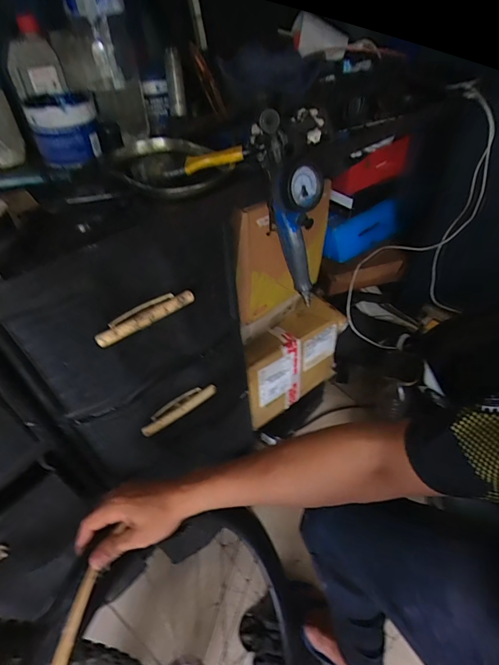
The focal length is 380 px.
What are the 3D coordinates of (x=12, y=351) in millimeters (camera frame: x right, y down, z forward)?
(-281, 23, 450)

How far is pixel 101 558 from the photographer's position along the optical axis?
45.2cm

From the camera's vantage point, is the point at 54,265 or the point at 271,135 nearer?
the point at 54,265

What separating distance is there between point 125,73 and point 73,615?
0.784 m

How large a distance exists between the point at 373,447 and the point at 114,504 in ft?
1.043

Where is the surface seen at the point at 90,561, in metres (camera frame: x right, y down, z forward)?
(-0.187, 0.270, 0.448)

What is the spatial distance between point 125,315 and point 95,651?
0.449 m

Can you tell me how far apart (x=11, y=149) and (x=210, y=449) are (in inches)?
26.60

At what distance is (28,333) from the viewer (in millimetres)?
447

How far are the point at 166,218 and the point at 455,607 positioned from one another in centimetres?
58.5

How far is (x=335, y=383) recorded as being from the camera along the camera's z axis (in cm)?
131.2

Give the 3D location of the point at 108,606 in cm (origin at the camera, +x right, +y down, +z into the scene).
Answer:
(-31.5, 61.5, 85.1)

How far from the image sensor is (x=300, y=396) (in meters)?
1.060

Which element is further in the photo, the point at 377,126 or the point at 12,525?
the point at 377,126

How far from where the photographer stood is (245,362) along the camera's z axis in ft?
2.563

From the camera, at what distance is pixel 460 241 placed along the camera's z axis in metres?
0.789

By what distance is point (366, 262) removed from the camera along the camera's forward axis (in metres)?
0.940

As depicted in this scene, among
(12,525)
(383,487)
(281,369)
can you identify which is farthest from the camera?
(281,369)

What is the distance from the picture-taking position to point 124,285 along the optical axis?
488mm

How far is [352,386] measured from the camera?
4.305ft

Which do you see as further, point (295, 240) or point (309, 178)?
point (295, 240)

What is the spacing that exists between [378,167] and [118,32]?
0.580m

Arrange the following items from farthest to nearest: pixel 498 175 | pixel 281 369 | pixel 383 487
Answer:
1. pixel 281 369
2. pixel 498 175
3. pixel 383 487
